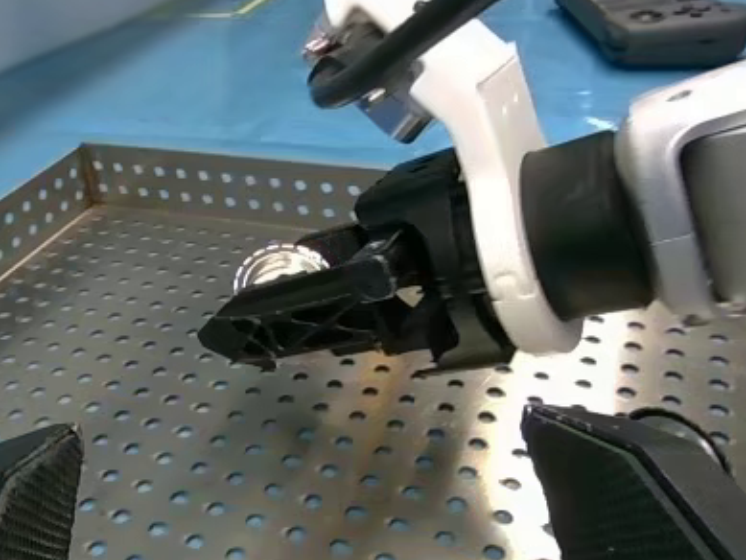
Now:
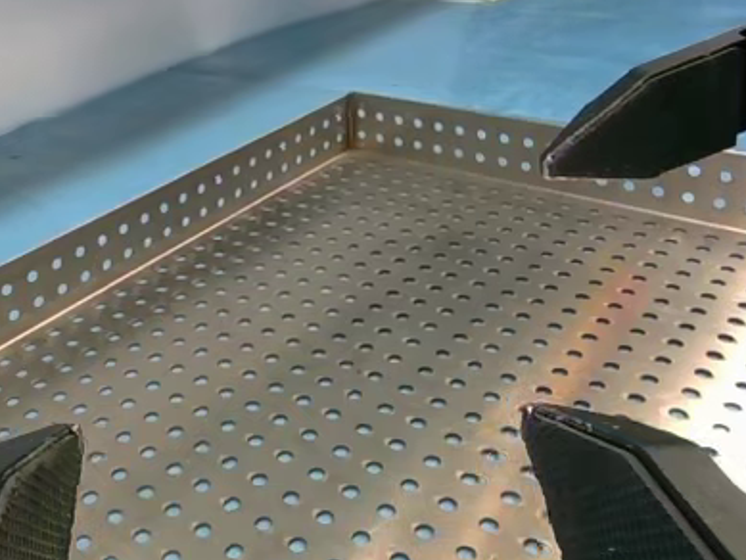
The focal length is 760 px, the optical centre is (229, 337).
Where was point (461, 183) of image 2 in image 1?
[215, 232]
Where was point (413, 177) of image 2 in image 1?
[164, 231]
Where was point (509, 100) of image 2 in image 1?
[261, 126]
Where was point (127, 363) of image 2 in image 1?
out of view
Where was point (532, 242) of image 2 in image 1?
hidden
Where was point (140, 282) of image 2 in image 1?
out of view
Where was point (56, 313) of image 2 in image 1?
out of view
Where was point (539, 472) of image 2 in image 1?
on the gripper
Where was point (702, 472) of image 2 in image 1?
on the gripper
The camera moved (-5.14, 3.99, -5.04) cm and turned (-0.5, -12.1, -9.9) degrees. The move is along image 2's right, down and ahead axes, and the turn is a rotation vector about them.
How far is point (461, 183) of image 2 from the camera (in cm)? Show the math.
Same point in image 1: (215, 232)
Lens distortion: small
Without the rotation = (215, 232) rotated by (0.5, 12.1, 9.9) degrees = (396, 236)
Disparity in x = 396 - 461 = -65 px
Pixels from centre = 396 - 229 = 167 px
Depth = (focal length * move right - pixels from centre * move ahead) / disparity = (760 * (-5.14) - 167 * (-5.04)) / (-65) = (-3906.4 - (-841.68)) / (-65) = -3064.72 / (-65) = 47.1 cm
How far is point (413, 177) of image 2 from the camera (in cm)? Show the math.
Same point in image 1: (164, 231)
Lens distortion: small
Without the rotation = (164, 231) rotated by (0.5, 12.1, 9.9) degrees = (344, 228)
Disparity in x = 344 - 413 = -69 px
Pixels from centre = 344 - 229 = 115 px
Depth = (focal length * move right - pixels from centre * move ahead) / disparity = (760 * (-5.14) - 115 * (-5.04)) / (-69) = (-3906.4 - (-579.6)) / (-69) = -3326.8 / (-69) = 48.2 cm
